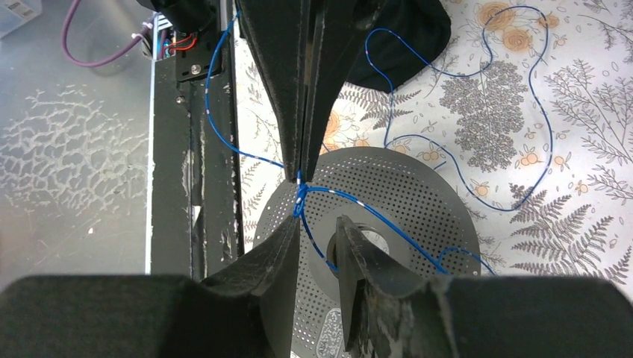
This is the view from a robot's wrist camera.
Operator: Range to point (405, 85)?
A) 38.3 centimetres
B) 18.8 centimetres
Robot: A
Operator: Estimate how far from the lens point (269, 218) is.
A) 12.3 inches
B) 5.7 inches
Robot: A
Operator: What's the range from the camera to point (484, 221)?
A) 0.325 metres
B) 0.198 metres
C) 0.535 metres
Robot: A
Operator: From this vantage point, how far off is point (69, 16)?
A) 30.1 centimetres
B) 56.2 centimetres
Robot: B
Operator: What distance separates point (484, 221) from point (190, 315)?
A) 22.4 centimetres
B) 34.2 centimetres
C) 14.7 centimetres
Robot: B
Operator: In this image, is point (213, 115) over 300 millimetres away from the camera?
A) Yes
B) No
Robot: A
